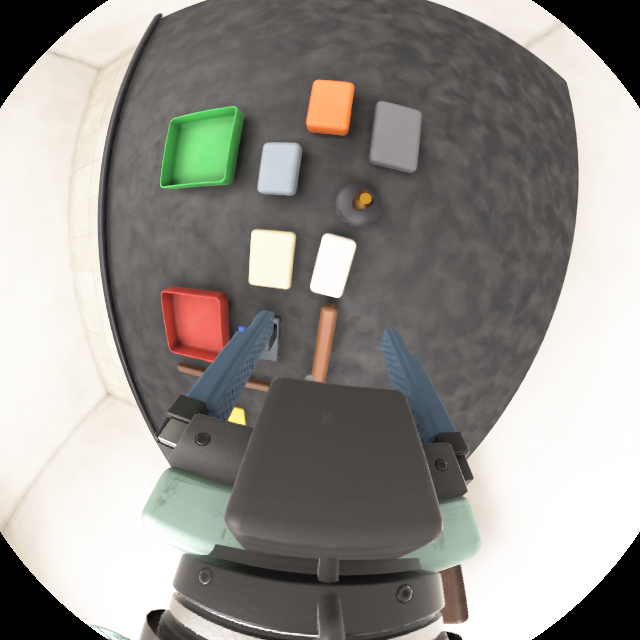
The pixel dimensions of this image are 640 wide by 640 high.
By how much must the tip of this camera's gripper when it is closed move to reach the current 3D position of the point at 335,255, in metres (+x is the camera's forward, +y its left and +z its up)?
(0.148, -0.016, 0.098)

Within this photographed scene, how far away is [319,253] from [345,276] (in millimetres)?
50

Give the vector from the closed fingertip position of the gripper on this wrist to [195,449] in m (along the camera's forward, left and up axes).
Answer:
(-0.121, 0.039, -0.026)

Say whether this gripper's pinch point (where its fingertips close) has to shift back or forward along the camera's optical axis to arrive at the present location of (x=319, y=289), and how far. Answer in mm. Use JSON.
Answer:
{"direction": "forward", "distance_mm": 169}

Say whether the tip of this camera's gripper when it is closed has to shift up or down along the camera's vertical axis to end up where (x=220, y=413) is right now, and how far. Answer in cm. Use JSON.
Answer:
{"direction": "down", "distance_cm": 3.0}

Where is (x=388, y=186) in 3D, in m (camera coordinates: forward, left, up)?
(0.294, -0.102, 0.198)

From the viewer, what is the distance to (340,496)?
0.025 meters

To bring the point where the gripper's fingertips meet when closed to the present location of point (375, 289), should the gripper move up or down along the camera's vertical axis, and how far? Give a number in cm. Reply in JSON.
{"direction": "up", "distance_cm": 5.6}

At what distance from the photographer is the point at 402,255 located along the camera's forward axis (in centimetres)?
33.5

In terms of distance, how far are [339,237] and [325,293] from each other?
3.33 inches

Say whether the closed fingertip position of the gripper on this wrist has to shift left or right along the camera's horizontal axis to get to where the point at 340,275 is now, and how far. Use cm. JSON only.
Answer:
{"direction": "right", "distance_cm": 2.3}

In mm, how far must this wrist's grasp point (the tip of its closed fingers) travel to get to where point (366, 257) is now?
211

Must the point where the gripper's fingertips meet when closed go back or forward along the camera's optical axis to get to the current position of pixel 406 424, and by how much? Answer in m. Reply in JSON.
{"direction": "back", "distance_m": 0.129}

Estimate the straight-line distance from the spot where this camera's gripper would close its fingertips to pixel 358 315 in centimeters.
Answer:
22.0

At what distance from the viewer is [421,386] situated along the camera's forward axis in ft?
0.334

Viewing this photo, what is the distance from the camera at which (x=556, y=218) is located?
26.3 cm

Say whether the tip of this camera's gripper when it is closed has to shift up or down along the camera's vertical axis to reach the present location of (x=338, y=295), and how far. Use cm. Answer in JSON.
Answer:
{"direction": "up", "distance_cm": 4.4}

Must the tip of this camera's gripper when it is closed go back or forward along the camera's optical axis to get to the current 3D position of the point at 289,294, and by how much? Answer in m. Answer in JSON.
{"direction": "forward", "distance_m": 0.204}

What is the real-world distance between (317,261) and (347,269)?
0.044 m

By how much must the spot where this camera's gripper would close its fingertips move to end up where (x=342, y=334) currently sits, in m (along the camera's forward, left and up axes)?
(0.227, -0.032, -0.018)
